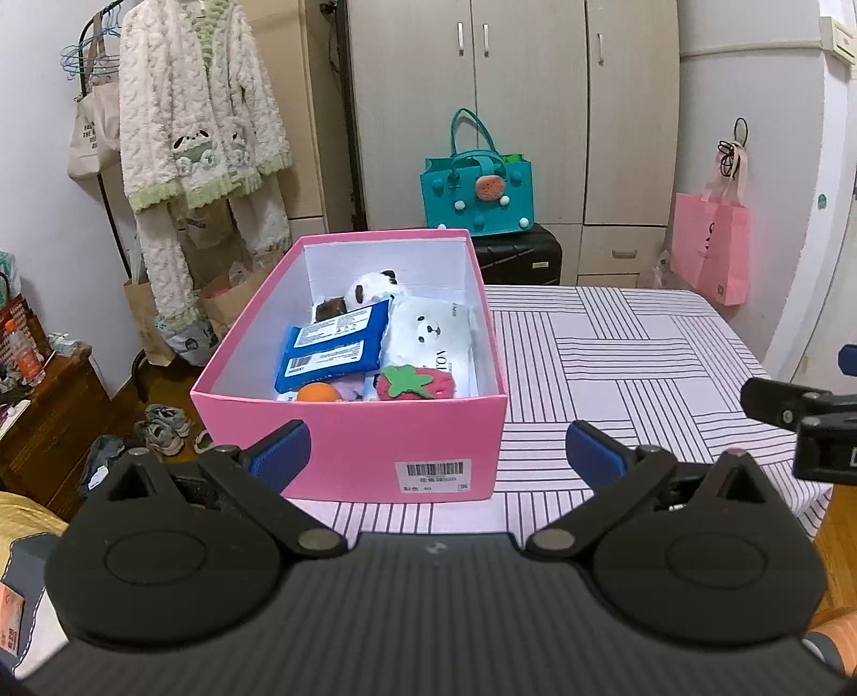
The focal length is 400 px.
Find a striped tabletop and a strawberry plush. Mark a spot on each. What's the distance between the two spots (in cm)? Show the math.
Striped tabletop: pixel (616, 343), depth ≈ 44.5 cm
Strawberry plush: pixel (415, 383), depth ≈ 30.2 cm
Gap across the image ≈ 23.5 cm
Depth gap = 44.5 − 30.2 = 14.3 cm
Distance = √(gap across the image² + depth gap²) = √(23.5² + 14.3²) = 27.5 cm
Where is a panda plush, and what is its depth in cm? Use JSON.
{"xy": [370, 287], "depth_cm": 42.9}
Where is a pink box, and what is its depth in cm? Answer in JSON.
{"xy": [354, 434], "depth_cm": 23.6}
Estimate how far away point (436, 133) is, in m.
1.08
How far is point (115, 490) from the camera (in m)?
0.06
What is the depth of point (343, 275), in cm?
49.0
